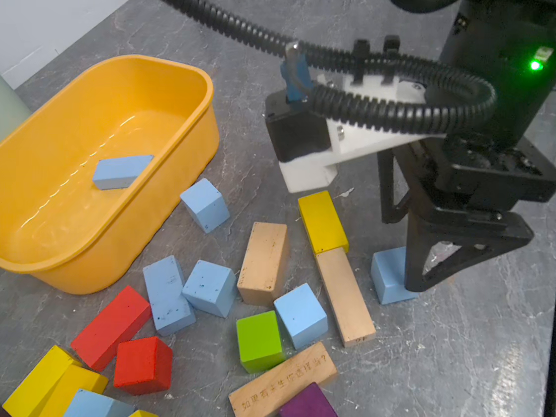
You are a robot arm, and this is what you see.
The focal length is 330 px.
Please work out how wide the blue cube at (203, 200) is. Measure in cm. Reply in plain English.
Just about 3.2 cm.
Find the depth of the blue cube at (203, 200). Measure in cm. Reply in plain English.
About 30.2 cm.
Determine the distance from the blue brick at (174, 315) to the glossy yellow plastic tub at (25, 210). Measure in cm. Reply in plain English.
approx 21.1 cm
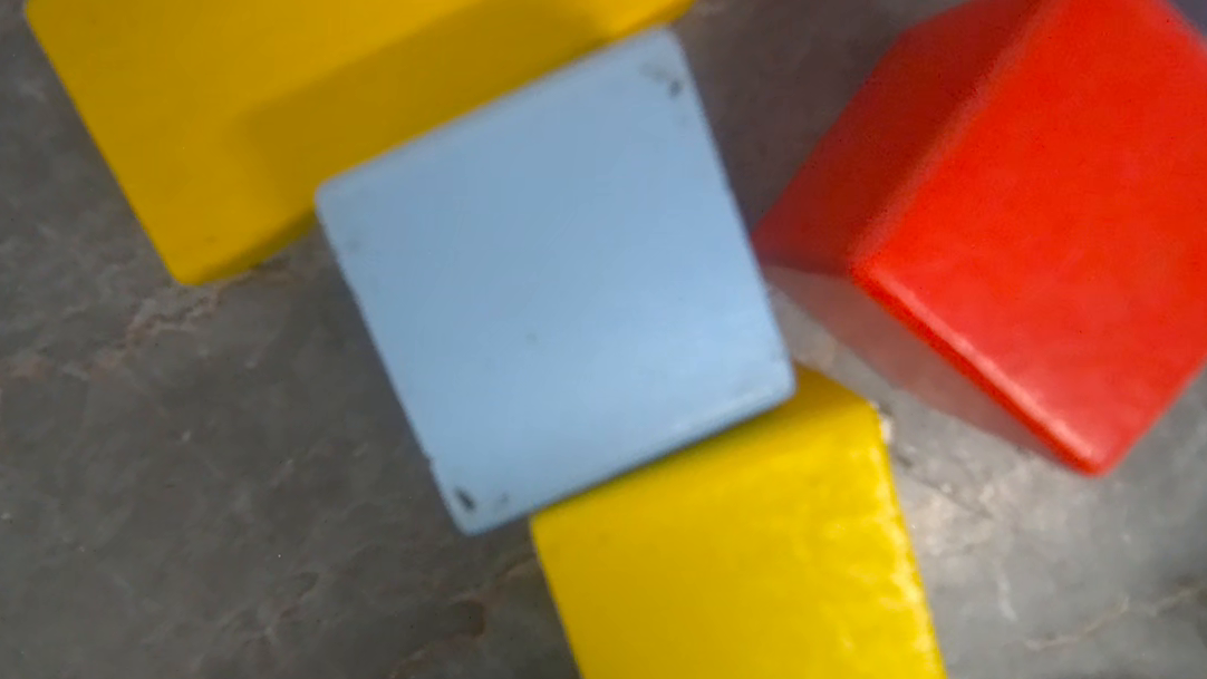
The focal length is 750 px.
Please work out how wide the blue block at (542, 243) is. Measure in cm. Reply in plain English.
Just about 3.0 cm.
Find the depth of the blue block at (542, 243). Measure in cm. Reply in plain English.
About 5.9 cm.
